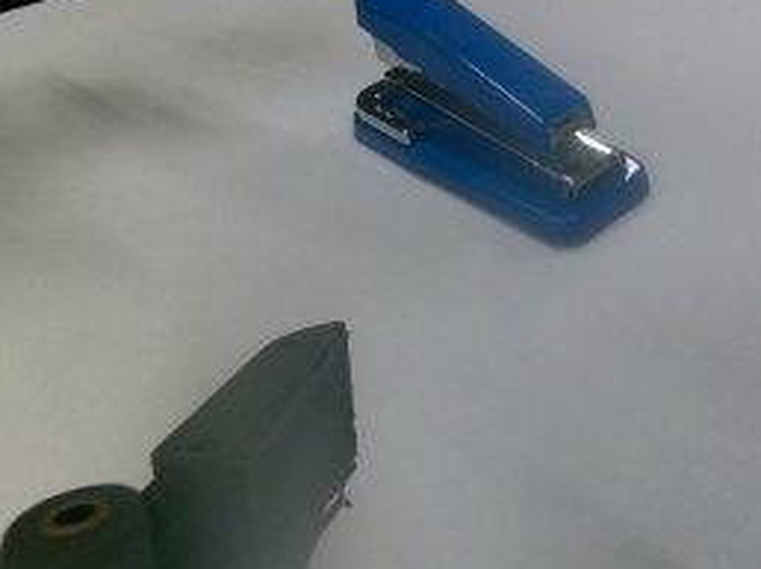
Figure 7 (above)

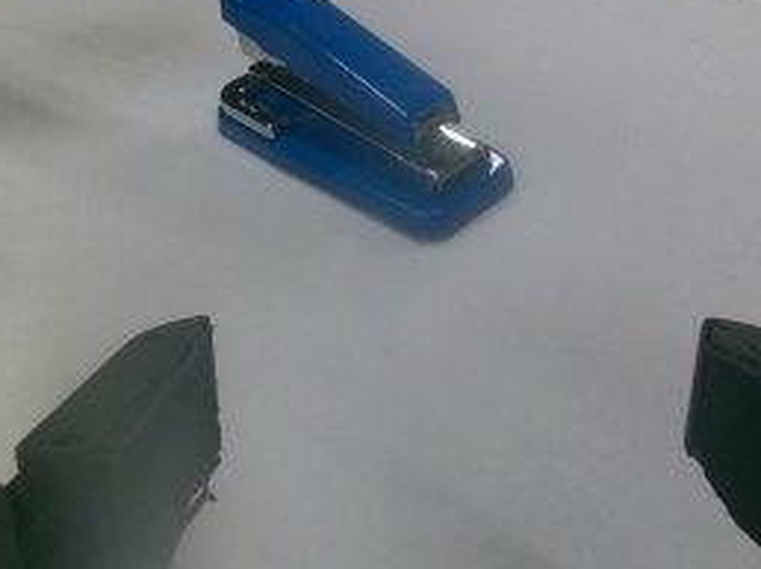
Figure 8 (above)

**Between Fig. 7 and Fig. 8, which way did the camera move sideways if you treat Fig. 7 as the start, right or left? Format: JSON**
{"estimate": "right"}

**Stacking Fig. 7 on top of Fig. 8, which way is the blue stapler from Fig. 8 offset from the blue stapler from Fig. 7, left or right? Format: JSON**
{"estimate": "left"}

